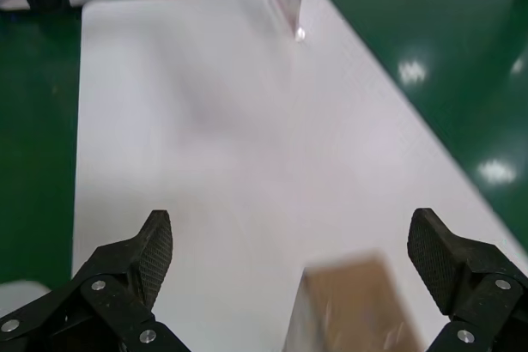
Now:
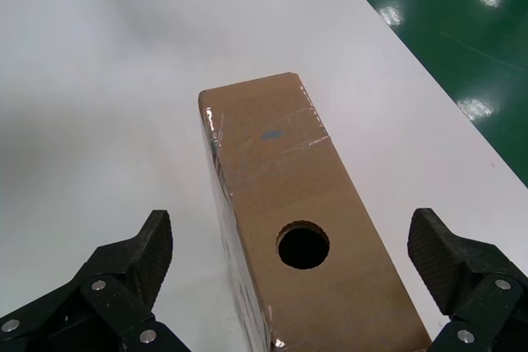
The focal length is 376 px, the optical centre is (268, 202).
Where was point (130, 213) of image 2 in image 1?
[187, 303]
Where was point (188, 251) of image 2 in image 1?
[240, 346]
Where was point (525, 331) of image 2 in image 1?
on the gripper
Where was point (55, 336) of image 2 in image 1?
on the gripper
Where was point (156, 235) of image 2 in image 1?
on the gripper
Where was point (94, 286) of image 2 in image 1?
on the gripper
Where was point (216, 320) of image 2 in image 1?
out of view
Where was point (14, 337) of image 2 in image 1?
on the gripper
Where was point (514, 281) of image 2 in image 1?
on the gripper
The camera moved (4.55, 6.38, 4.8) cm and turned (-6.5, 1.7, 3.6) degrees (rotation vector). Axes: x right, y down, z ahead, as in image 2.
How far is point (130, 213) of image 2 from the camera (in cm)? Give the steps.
Same point in image 1: (187, 303)
Lens distortion: small
Without the rotation = (187, 303) rotated by (6.5, -1.7, -3.6) degrees = (182, 264)
Disparity in x = 182 - 130 = 52 px
Pixels from centre = 182 - 268 = -86 px
Depth = (focal length * move right - pixels from centre * move ahead) / disparity = (376 * 4.55 - (-86) * 4.8) / 52 = (1710.8 - (-412.8)) / 52 = 2123.6 / 52 = 40.8 cm
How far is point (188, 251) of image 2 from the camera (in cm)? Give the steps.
Same point in image 1: (240, 346)
Lens distortion: small
Without the rotation = (240, 346) rotated by (6.5, -1.7, -3.6) degrees = (237, 301)
Disparity in y = 301 - 251 = 50 px
Pixels from centre = 301 - 202 = 99 px
Depth = (focal length * move down - pixels from centre * move ahead) / disparity = (376 * 6.38 - 99 * 4.8) / 50 = (2398.88 - 475.2) / 50 = 1923.68 / 50 = 38.5 cm
